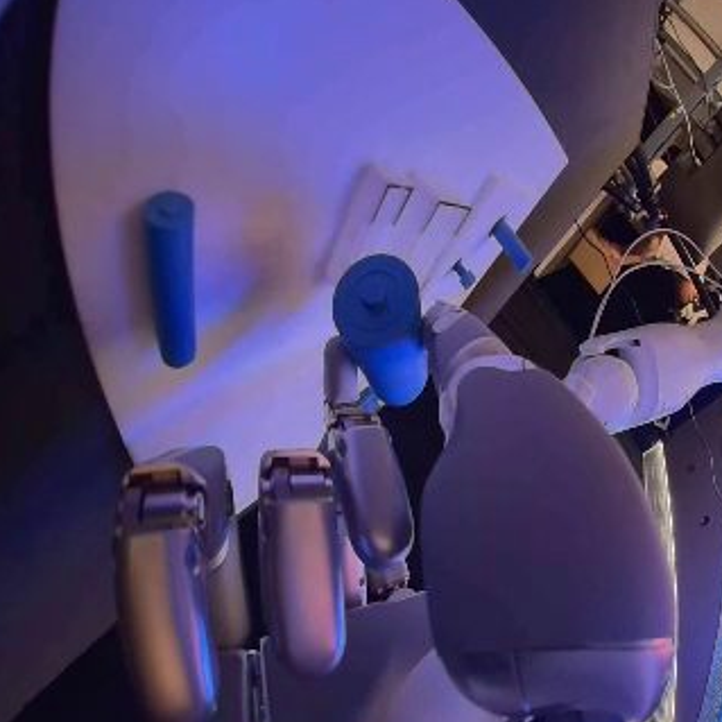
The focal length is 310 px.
which one closer to camera, pixel (542, 141) or the blue cylinder at (168, 274)?
blue cylinder at (168, 274)
Quick one: pixel (195, 252) or pixel (682, 338), which is farther out from the camera?
pixel (682, 338)
Can you measure pixel (542, 141) to the blue cylinder at (168, 274)? Give it in centimeters. Digits only.
25.8
the camera and pixel (648, 365) less than 20 cm apart?
no
